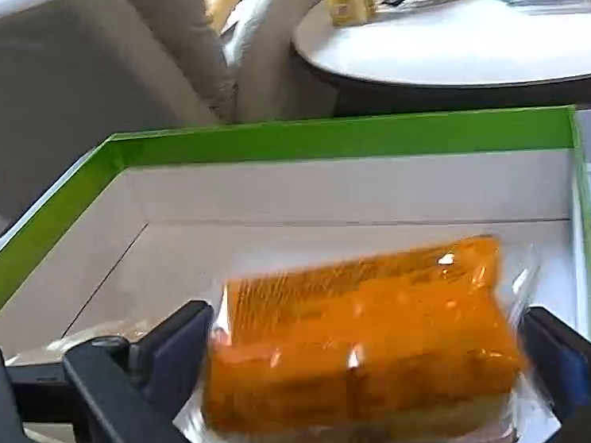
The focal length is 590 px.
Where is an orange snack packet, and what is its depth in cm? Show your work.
Location: (379, 337)
Edge pixels: (208, 368), (504, 315)
Size in the image = √((504 - 208)² + (368 - 315)²) = 301 px
Real size ≈ 6.1 cm
Depth = focal length · real size / size in the image = 590 · 6.1 / 301 = 12.0 cm
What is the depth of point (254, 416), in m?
0.109
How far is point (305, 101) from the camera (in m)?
1.025
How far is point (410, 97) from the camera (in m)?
0.755
